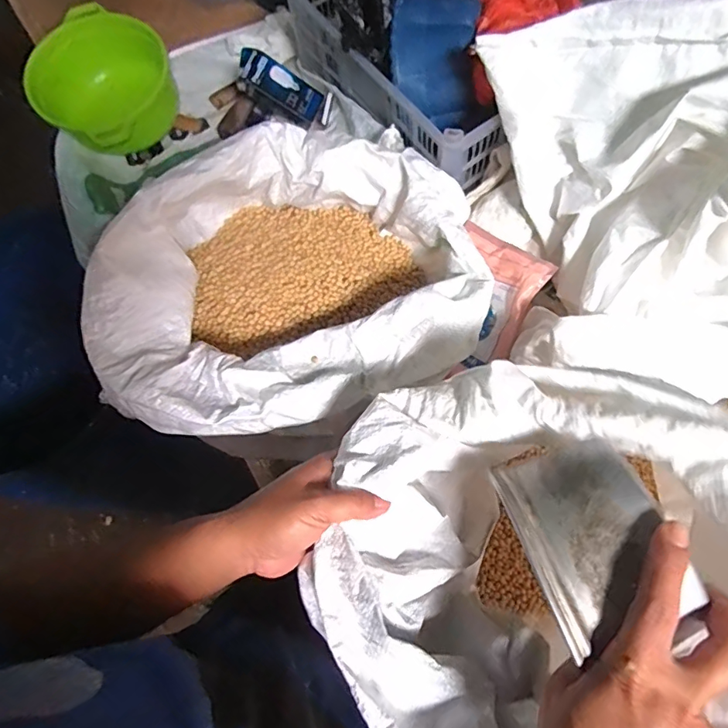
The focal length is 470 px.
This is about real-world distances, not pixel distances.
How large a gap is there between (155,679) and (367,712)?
0.142 m

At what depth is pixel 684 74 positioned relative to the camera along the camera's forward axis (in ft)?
1.579

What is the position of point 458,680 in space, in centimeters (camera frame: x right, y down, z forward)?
(6.9, 22.9, 33.1)

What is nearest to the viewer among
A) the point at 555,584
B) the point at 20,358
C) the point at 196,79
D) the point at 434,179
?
the point at 555,584

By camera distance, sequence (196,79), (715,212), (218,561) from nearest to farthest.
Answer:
1. (218,561)
2. (715,212)
3. (196,79)

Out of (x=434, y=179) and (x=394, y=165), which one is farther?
(x=434, y=179)

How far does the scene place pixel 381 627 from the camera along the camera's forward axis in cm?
32.4

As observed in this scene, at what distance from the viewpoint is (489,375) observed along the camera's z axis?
36.1cm

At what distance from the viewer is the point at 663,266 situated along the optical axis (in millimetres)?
528

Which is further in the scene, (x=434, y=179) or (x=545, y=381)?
(x=434, y=179)

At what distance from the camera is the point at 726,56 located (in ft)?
1.500

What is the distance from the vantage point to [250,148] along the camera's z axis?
0.517 metres

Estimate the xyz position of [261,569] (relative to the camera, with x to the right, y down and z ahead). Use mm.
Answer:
(-77, 157, 365)

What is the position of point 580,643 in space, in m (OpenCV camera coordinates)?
(0.123, 0.159, 0.254)

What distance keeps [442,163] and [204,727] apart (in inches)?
24.20

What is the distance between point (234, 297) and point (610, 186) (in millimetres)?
450

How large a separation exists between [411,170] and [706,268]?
1.308ft

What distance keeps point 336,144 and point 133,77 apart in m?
0.573

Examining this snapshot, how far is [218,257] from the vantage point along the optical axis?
0.594 metres

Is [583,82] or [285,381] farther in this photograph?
[583,82]

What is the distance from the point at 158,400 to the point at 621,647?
38.8cm

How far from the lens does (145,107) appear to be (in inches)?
29.86

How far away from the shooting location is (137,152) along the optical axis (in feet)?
2.704
